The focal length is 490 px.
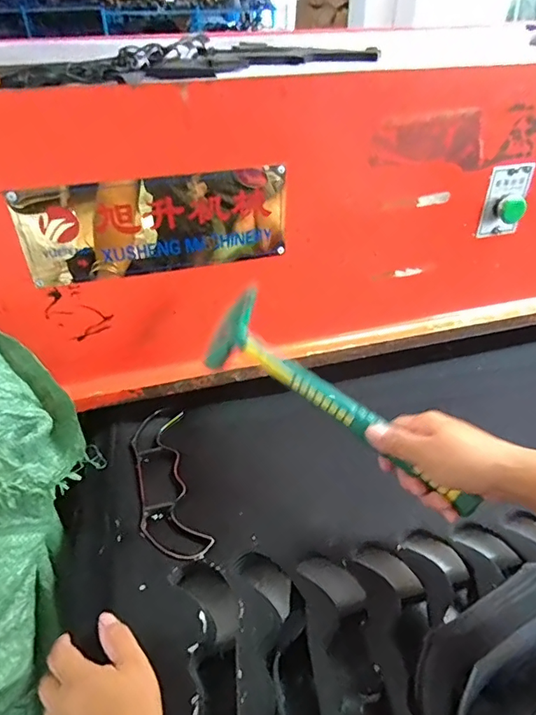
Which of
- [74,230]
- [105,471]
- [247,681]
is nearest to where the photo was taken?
[247,681]

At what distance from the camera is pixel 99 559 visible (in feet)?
1.650

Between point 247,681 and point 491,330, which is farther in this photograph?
point 491,330

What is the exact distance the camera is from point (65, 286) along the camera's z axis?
528mm

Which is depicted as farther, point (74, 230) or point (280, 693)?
point (74, 230)

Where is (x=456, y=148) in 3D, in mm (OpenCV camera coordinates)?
(218, -243, 564)

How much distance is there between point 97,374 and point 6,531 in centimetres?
20.0

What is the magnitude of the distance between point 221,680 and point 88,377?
358 millimetres

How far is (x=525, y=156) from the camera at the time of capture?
59.6 cm

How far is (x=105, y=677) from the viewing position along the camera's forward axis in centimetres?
39.4

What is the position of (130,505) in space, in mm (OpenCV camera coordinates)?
(-150, 162, 533)

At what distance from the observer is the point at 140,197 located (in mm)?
493

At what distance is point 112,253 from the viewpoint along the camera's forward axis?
51.8 cm

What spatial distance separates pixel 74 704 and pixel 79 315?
0.369 m

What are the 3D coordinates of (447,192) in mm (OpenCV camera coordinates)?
(219, -202, 595)

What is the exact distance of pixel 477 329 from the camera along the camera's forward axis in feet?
2.335

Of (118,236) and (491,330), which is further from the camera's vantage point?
(491,330)

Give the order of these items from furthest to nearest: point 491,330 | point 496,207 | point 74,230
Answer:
point 491,330, point 496,207, point 74,230

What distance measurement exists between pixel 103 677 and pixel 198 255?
40.9cm

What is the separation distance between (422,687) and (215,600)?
20.2 cm

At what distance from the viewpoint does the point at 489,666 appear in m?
0.417

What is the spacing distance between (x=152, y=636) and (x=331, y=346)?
0.405 metres

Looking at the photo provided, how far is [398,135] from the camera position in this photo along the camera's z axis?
530 mm
